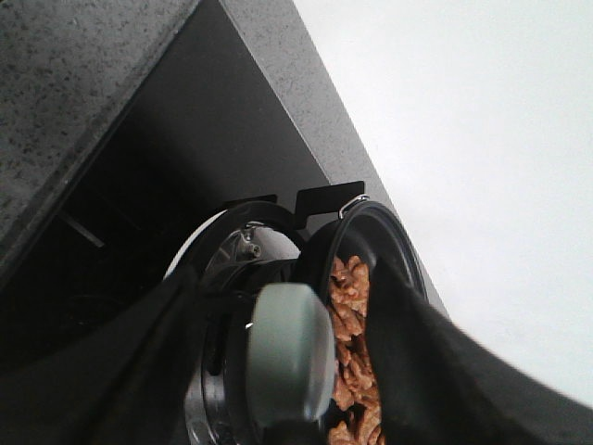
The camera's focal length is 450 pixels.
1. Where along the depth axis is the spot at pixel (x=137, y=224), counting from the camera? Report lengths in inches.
Roughly 8.3 in.
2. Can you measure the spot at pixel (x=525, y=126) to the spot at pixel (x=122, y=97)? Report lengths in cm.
Roughly 35.7 cm.
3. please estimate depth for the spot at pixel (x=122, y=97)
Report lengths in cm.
Roughly 21.5 cm.
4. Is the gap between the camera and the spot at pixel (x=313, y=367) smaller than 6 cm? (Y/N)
N.
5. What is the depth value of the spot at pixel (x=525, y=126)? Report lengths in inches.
Roughly 16.5 in.
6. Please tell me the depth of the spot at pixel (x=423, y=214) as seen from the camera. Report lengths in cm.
Roughly 55.5 cm.
